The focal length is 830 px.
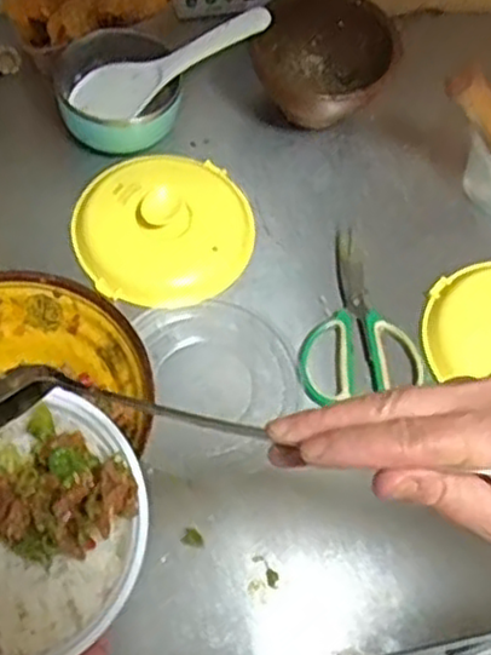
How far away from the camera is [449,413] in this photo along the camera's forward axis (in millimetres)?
359

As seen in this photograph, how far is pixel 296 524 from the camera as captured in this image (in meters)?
0.673

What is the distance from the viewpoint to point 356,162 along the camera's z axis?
34.65 inches

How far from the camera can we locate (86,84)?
0.849m

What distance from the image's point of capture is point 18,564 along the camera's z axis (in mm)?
465

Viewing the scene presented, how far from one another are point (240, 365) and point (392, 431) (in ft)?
1.341

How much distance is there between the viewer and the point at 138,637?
0.633 m

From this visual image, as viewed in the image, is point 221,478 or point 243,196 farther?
point 243,196

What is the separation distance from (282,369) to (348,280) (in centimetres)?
11.4

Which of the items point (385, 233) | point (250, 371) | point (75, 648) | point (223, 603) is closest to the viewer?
point (75, 648)

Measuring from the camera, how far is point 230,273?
0.784m

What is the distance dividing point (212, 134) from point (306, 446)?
0.582 metres

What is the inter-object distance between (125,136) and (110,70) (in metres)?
0.080

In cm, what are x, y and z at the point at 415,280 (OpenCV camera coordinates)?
(16.2, -4.5, 80.9)

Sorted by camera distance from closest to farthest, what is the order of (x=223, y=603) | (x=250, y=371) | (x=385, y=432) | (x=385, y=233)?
(x=385, y=432) < (x=223, y=603) < (x=250, y=371) < (x=385, y=233)

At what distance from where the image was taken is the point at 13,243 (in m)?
0.980

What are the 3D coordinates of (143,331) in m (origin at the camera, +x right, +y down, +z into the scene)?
(-0.093, 0.003, 0.752)

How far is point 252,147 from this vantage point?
2.894 feet

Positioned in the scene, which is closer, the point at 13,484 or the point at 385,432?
the point at 385,432

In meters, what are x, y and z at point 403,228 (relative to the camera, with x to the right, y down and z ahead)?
(0.156, -0.098, 0.840)

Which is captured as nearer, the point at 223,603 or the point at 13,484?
the point at 13,484

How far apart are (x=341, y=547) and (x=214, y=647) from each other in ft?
0.414

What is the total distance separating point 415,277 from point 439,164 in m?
0.155
